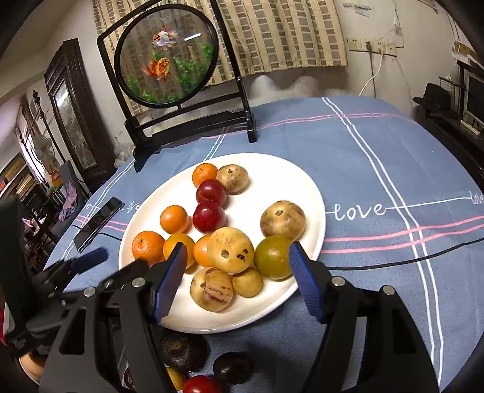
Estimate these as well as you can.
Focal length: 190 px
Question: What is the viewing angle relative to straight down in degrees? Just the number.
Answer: 50

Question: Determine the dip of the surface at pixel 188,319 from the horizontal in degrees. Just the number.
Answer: 52

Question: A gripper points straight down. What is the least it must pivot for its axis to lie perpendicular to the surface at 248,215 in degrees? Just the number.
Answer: 2

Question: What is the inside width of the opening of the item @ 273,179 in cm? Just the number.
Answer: 25.1

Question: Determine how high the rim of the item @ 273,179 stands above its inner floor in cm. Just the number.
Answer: 3.1

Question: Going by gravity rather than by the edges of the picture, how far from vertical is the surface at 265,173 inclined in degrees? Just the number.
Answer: 54

